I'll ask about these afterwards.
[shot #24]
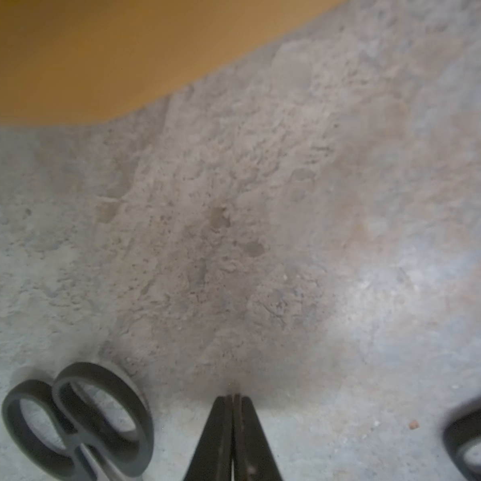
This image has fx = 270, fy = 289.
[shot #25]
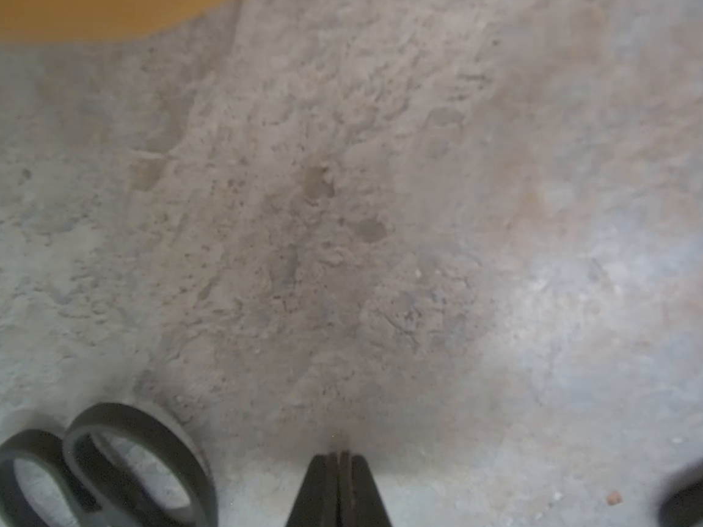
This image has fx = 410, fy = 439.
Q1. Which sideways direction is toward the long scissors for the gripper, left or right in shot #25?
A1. left

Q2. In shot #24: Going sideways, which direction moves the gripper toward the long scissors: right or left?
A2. left

